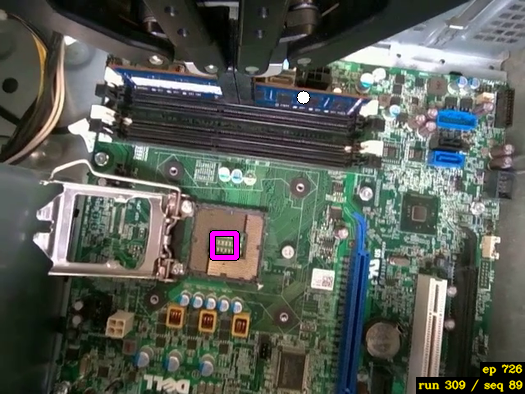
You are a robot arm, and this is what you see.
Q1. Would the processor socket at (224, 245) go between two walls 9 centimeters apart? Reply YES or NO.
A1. YES.

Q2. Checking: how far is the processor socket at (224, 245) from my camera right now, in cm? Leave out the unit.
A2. 18.8

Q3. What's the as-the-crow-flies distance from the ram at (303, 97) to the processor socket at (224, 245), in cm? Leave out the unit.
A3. 9.4

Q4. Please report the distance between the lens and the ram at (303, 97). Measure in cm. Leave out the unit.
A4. 17.4

